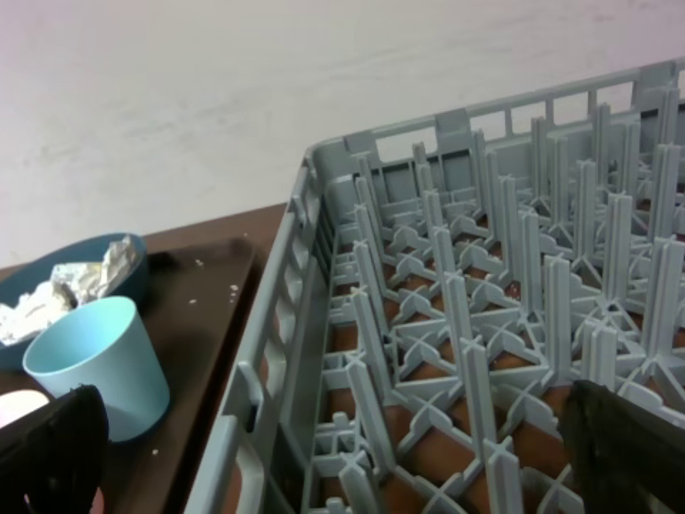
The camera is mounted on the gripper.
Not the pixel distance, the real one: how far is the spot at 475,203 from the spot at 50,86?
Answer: Just about 52 cm.
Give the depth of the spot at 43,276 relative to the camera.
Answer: Approximately 53 cm.
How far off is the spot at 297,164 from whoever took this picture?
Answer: Around 60 cm.
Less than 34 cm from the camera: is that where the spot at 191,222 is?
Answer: nope
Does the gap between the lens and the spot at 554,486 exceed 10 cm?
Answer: yep
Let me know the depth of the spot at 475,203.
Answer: Around 47 cm.
